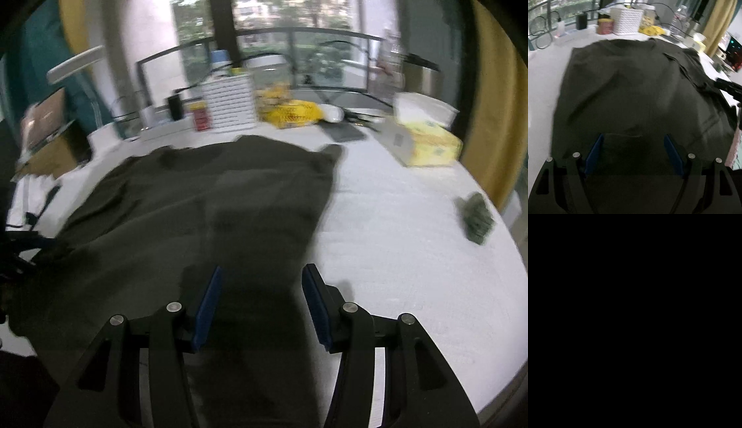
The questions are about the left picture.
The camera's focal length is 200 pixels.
How far back from the lens is the table located at (396, 237)? Measure in centimeters.
15.7
Give an estimate of the distance between the point at (212, 79) and the point at (287, 286). Measure in centimeters.
37.4
Depth order question: does the point at (185, 208) come after the point at (212, 79) going away from the camera?
no
Okay, the point at (352, 105) versus the point at (279, 201): which one's closer to the camera?
point at (279, 201)
